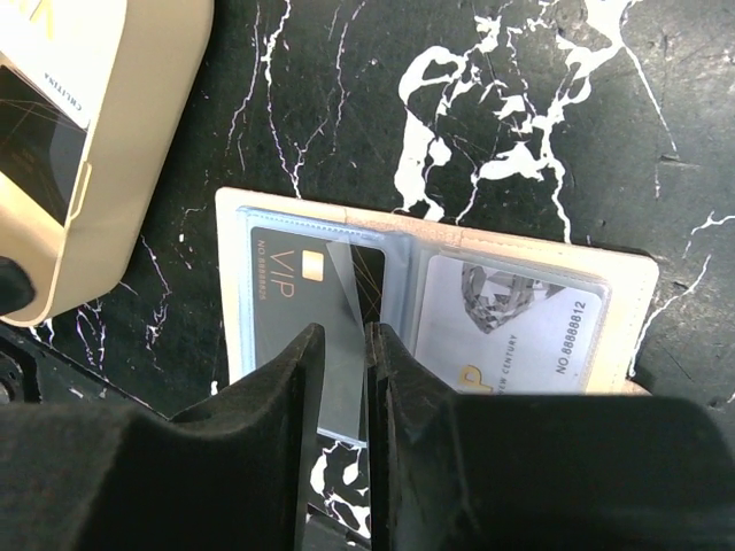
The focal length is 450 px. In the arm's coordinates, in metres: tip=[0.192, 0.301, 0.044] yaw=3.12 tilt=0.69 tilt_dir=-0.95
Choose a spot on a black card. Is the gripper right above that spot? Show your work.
Black card: at (310, 280)
Spot straight below the gripper: (365, 311)
Offset right in the picture ≈ -0.022 m
Offset up in the picture ≈ 0.009 m
Picture right, in the arm's axes = (cos(yaw), sin(yaw)) = (cos(3.12), sin(3.12)) = (-1.000, 0.022)
Picture up, in the arm's axes = (-sin(yaw), cos(yaw)) = (-0.022, -1.000)
Move = offset right × picture right + offset up × picture up = -0.022 × (-1.000, 0.022) + 0.009 × (-0.022, -1.000) = (0.022, -0.009) m
Goal = tip + move = (0.192, 0.301) + (0.022, -0.009) = (0.214, 0.292) m
Length of the move = √(0.022² + (-0.009)²) = 0.024 m
Lined up (within 0.02 m)? 0.024 ≥ 0.02, so no
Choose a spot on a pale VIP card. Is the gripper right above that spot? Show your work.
Pale VIP card: at (501, 332)
Spot straight below the gripper: (365, 311)
Offset right in the picture ≈ 0.048 m
Offset up in the picture ≈ 0.001 m
Picture right, in the arm's axes = (cos(yaw), sin(yaw)) = (cos(3.12), sin(3.12)) = (-1.000, 0.022)
Picture up, in the arm's axes = (-sin(yaw), cos(yaw)) = (-0.022, -1.000)
Move = offset right × picture right + offset up × picture up = 0.048 × (-1.000, 0.022) + 0.001 × (-0.022, -1.000) = (-0.048, 0.000) m
Goal = tip + move = (0.192, 0.301) + (-0.048, 0.000) = (0.144, 0.301) m
Length of the move = √((-0.048)² + 0.000²) = 0.048 m
Lined up (within 0.02 m)? 0.048 ≥ 0.02, so no
